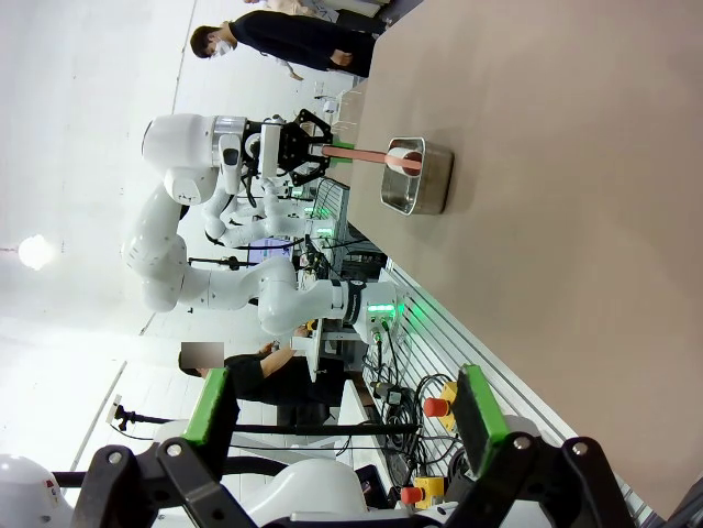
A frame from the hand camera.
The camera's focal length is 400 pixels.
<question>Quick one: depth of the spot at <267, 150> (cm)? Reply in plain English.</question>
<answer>The spot at <267, 150> lies at roughly 53.9 cm from the camera.</answer>
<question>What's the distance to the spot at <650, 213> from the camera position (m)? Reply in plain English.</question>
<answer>From the viewpoint of this photo, the spot at <650, 213> is 0.258 m away.</answer>
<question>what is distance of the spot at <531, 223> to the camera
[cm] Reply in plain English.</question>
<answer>The camera sees the spot at <531, 223> at a depth of 41.5 cm.</answer>
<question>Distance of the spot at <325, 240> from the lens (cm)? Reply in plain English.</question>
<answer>From the lens, the spot at <325, 240> is about 222.8 cm away.</answer>
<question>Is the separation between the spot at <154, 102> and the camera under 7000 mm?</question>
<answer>Yes.</answer>
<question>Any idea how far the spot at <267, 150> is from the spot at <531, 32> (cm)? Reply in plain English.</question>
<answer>The Euclidean distance from the spot at <267, 150> to the spot at <531, 32> measures 39.5 cm.</answer>
